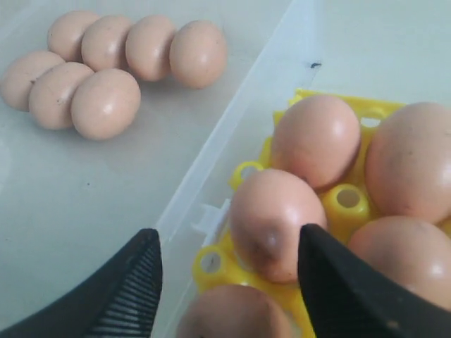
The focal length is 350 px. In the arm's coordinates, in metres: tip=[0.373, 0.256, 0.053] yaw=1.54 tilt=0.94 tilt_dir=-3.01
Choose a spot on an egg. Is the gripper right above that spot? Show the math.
Egg: pixel (274, 222)
Going straight down, the gripper lands at: (242, 277)
Error right in the picture ≈ 0.016 m
Error up in the picture ≈ 0.015 m
Picture right, in the arm's axes = (cos(yaw), sin(yaw)) = (cos(1.54), sin(1.54)) = (0.031, 1.000)
Picture up, in the arm's axes = (-sin(yaw), cos(yaw)) = (-1.000, 0.031)
Move = error right * picture right + error up * picture up = 0.016 * (0.031, 1.000) + 0.015 * (-1.000, 0.031) = (-0.015, 0.016) m
Target = tip + move = (0.373, 0.256) + (-0.015, 0.016) = (0.358, 0.272) m
Distance to move = sqrt((-0.015)^2 + 0.016^2) = 0.022 m
Lined up (within 0.02 m)? 0.022 >= 0.02, so no
